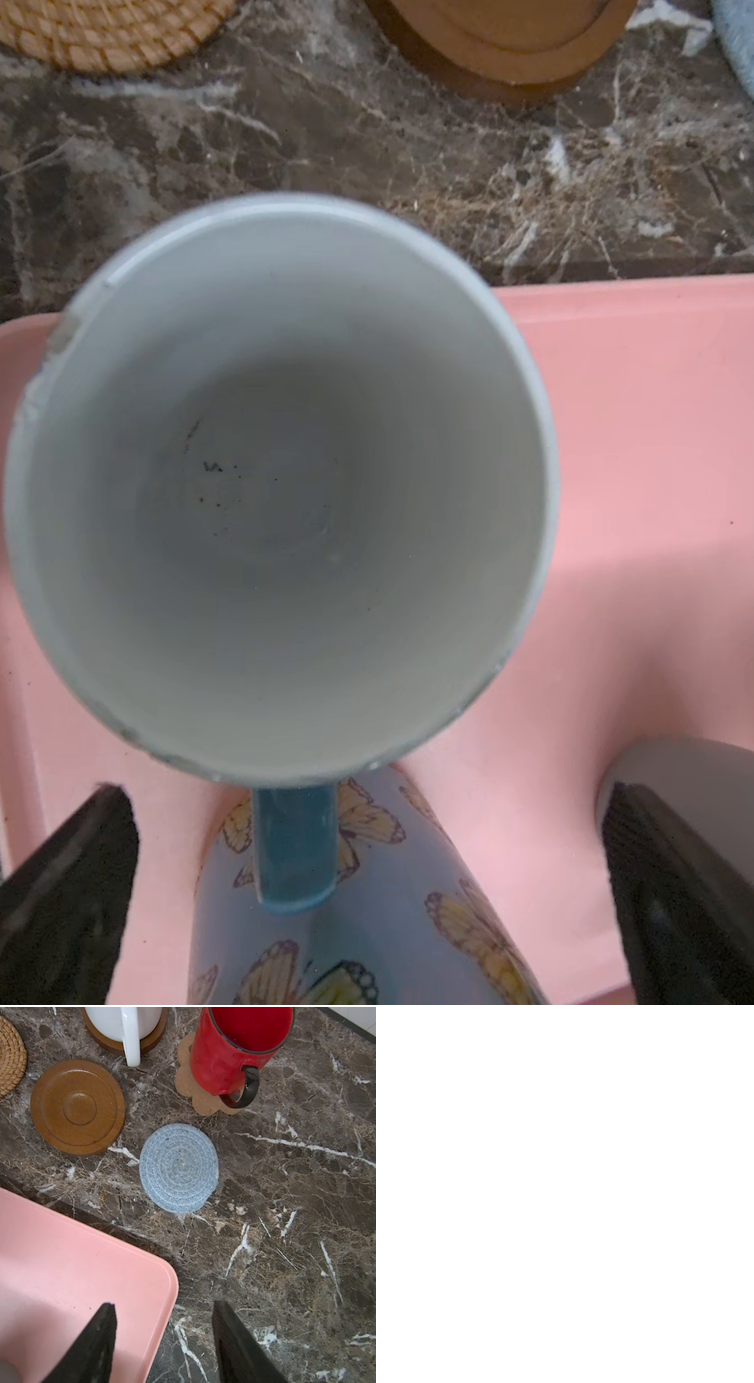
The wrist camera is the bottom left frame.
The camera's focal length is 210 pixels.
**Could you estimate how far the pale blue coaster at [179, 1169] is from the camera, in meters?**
0.269 meters

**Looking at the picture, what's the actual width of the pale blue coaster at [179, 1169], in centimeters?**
10.5 centimeters

